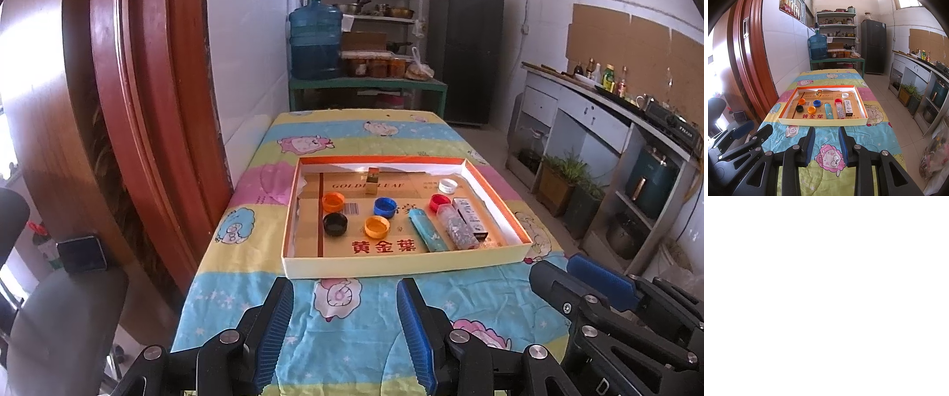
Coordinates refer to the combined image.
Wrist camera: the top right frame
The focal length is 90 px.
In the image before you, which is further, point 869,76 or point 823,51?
point 869,76

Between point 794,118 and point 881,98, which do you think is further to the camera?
point 881,98

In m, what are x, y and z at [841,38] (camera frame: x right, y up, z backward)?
(0.363, 1.706, -1.899)

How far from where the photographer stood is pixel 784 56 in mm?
493

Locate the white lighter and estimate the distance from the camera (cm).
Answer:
(848, 108), 33.8 cm

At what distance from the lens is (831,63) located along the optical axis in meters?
1.945

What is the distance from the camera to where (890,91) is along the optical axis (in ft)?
4.733

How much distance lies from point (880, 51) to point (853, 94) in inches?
87.22

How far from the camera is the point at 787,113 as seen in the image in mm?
347

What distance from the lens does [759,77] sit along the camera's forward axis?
30.8 centimetres

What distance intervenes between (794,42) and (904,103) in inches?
63.74

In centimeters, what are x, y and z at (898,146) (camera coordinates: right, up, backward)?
(21.6, -12.4, -20.0)

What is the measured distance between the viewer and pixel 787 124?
29.9cm

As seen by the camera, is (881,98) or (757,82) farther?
(881,98)

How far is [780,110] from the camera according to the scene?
1.215ft

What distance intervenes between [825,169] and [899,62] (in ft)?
5.454

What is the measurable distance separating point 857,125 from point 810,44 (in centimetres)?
129.9

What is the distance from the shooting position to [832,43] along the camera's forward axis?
3.887 ft
